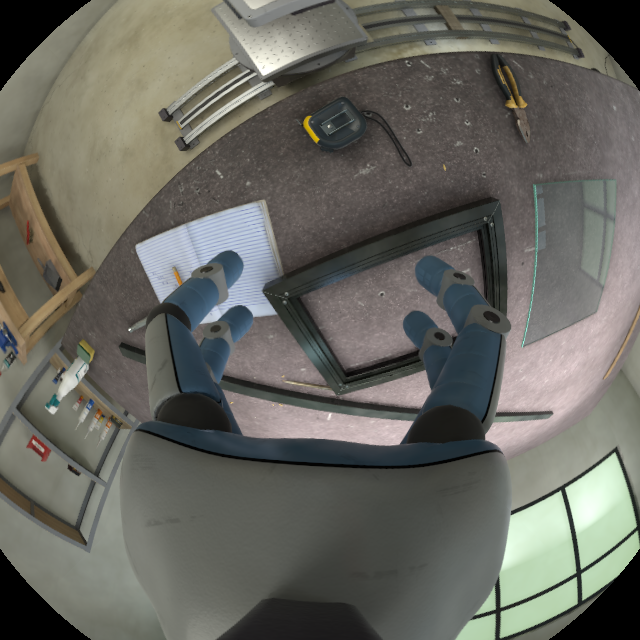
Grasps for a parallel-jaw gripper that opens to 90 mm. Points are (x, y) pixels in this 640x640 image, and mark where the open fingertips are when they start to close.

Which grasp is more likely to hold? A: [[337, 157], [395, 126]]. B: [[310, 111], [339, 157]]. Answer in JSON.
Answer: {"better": "B", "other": "slips"}

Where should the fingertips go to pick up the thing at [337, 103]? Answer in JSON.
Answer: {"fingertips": [[307, 146], [365, 111]]}

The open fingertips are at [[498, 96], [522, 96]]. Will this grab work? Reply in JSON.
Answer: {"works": true}

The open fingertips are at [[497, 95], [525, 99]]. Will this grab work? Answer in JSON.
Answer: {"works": true}

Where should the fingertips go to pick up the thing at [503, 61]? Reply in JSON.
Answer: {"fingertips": [[491, 91], [525, 92]]}

